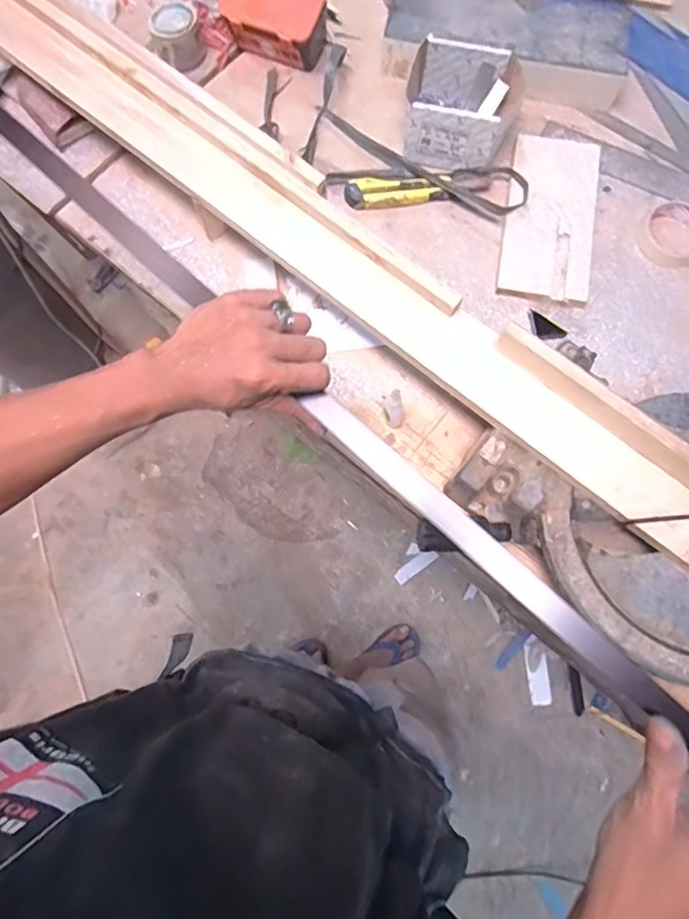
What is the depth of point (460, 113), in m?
0.719
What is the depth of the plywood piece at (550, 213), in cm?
74.6
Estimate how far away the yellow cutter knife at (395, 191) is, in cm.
76.2
